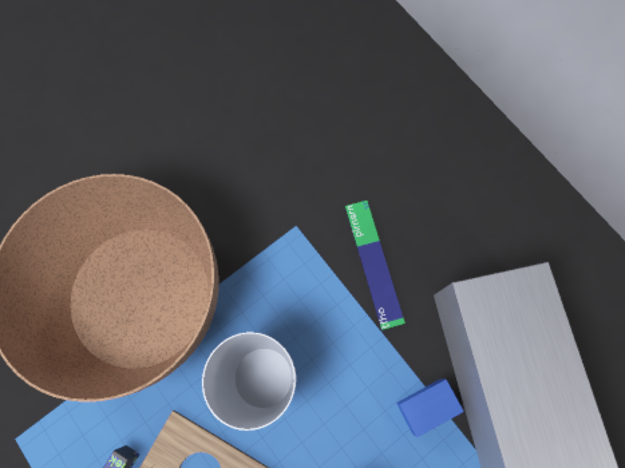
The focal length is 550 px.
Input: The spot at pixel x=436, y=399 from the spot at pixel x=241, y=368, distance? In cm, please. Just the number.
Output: 23.4
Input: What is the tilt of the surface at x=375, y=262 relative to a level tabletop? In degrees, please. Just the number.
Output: 0
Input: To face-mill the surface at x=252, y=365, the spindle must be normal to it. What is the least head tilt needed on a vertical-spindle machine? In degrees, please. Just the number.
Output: 0
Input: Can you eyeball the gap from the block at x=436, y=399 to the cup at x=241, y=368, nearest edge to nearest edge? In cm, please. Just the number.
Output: 12.3
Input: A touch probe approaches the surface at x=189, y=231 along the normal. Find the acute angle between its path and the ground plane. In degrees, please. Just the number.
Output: 18
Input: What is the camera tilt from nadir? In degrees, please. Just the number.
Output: 14
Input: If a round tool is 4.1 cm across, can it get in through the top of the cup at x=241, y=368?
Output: Yes
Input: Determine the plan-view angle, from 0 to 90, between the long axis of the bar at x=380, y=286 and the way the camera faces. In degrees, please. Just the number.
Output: 10
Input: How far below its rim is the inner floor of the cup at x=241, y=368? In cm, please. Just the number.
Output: 13.6
